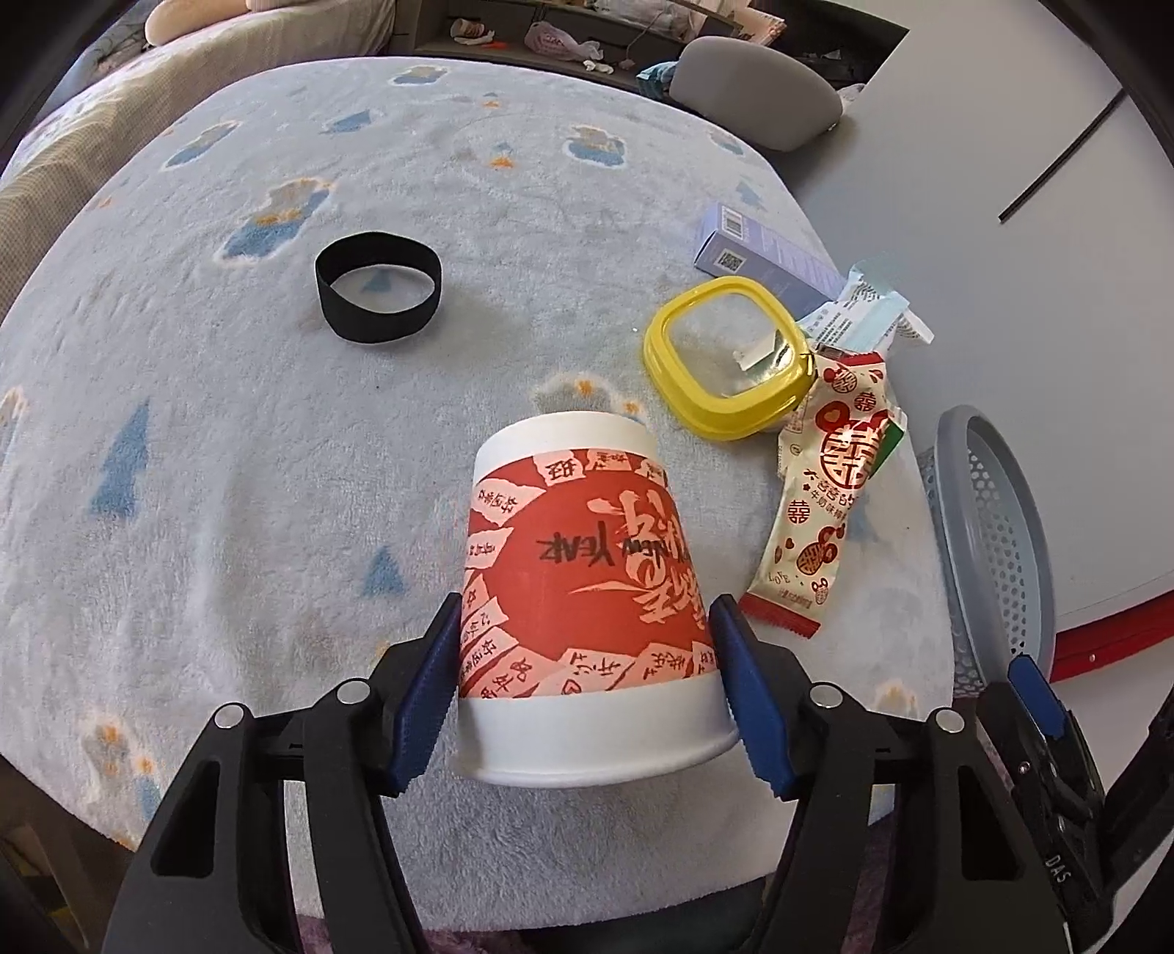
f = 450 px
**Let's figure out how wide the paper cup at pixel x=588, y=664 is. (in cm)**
5.4 centimeters

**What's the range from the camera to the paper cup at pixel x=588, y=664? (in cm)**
8.1 centimeters

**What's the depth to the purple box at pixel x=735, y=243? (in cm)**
22.3 centimeters

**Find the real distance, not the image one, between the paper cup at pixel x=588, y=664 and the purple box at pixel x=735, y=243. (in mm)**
245 millimeters

